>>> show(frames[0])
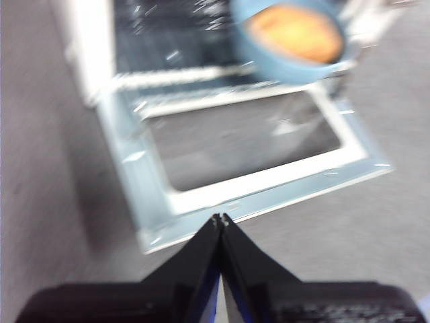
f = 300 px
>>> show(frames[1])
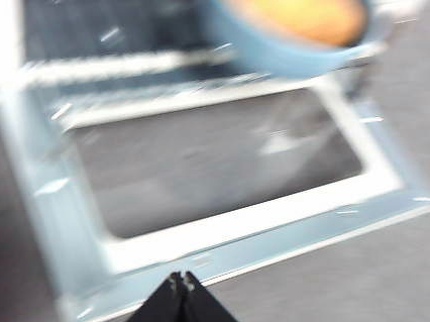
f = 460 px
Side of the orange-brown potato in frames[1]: right.
